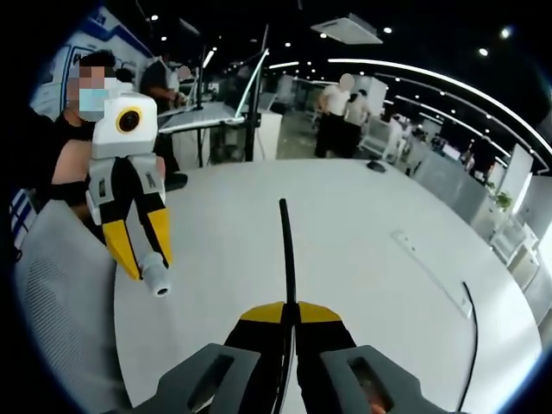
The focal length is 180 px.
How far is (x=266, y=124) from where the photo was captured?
5.721ft

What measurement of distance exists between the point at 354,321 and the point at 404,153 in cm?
417.1

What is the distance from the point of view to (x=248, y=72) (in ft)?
1.498

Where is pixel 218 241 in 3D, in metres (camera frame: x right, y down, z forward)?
(-0.114, 0.048, 0.307)

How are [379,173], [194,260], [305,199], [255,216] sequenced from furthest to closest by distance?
[379,173] → [305,199] → [255,216] → [194,260]

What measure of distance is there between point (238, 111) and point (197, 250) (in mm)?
424

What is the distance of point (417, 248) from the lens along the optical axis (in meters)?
0.363

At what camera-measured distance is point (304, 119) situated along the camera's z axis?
458.3cm

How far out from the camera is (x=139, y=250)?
251 mm

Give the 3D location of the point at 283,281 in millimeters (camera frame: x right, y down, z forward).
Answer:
(0, 101, 264)

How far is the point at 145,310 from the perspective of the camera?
0.176 m

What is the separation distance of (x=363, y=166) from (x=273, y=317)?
2.764 ft

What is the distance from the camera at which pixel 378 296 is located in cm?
25.5

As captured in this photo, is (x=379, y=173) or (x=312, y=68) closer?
(x=379, y=173)

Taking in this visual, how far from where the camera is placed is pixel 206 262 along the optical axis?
0.876 feet

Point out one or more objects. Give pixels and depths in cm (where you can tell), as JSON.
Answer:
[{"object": "cable", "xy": [286, 250]}, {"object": "gland", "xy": [159, 278], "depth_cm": 9.8}]

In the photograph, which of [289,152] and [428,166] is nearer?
[428,166]

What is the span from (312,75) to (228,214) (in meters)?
5.704
